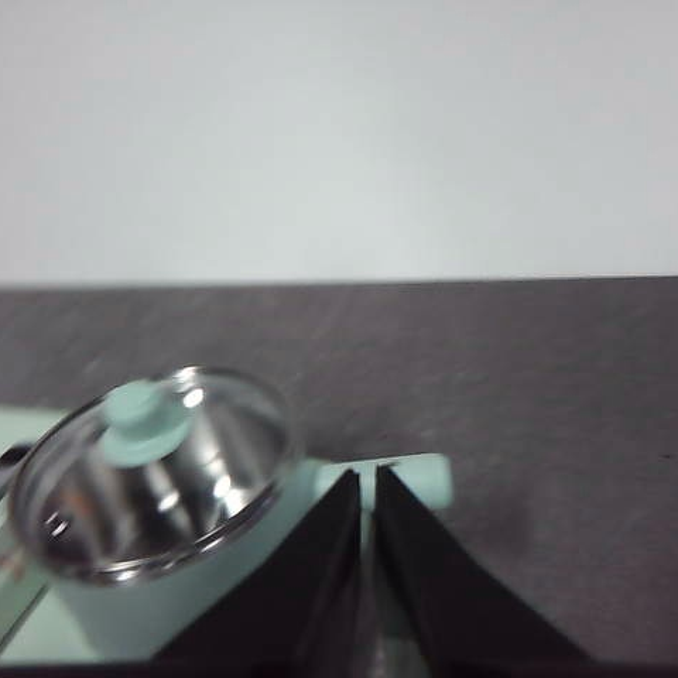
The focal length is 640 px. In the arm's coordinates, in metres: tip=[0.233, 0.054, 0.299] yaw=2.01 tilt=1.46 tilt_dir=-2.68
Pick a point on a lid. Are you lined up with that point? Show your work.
Lid: pixel (100, 473)
Going straight down, the gripper lands: below the image
Gap right in the image: about -0.192 m
Gap up in the image: about 0.214 m
Image right, in the arm's axes = (cos(yaw), sin(yaw)) = (cos(2.01), sin(2.01)) = (-0.425, 0.905)
Image up, in the arm's axes = (-sin(yaw), cos(yaw)) = (-0.905, -0.425)
Move = gap right * image right + gap up * image up = -0.192 * (-0.425, 0.905) + 0.214 * (-0.905, -0.425) = (-0.112, -0.265) m
Goal = tip + move = (0.233, 0.054) + (-0.112, -0.265) = (0.121, -0.211) m
Length of the move = sqrt((-0.112)^2 + (-0.265)^2) = 0.288 m
Lined up (within 0.02 m)? 0.288 >= 0.02, so no
